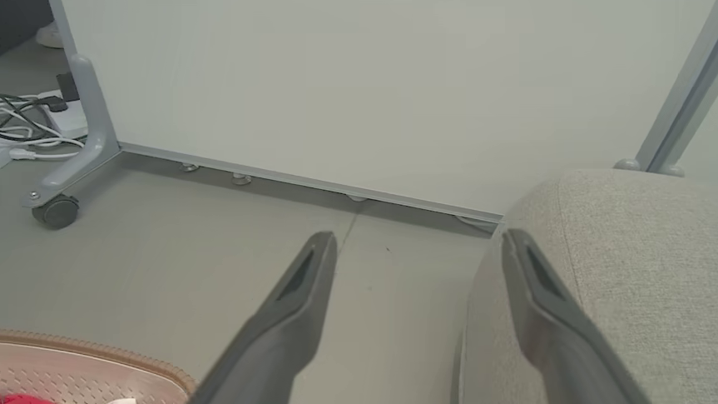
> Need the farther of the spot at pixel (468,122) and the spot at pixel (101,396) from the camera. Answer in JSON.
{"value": "spot at pixel (468,122)"}
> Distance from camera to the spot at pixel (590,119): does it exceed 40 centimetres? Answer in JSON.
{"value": true}
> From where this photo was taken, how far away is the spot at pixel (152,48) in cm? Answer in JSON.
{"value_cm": 72.1}
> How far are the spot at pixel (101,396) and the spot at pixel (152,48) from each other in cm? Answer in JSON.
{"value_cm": 53.3}
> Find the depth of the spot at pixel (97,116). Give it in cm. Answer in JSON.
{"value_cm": 82.3}
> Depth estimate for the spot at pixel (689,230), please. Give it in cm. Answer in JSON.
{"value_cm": 28.3}
